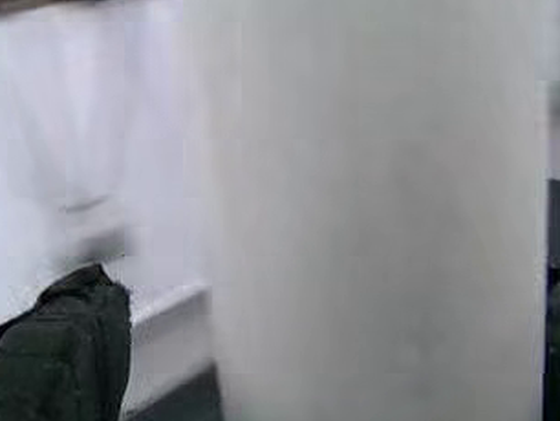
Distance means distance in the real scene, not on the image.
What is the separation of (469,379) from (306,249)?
0.020 meters

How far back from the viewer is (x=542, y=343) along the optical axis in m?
0.076

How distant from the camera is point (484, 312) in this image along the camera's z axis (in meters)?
0.068

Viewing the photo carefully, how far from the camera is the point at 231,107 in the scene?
0.066m

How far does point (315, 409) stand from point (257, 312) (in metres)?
0.011

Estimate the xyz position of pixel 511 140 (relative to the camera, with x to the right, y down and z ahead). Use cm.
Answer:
(2.0, -0.6, 6.6)

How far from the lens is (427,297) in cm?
6.6

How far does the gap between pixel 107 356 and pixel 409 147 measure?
1.83 inches

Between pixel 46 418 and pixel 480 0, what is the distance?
5.4 centimetres

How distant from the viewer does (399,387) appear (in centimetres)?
6.8

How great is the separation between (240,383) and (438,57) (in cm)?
3.7

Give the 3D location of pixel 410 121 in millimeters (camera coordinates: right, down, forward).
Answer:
(11, -7, 63)

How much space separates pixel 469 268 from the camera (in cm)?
6.6

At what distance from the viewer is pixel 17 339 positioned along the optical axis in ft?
0.254

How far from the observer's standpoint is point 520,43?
6.4cm

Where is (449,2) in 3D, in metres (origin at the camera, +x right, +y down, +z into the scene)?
(0.014, -0.017, 0.061)

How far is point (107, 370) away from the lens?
0.088 meters
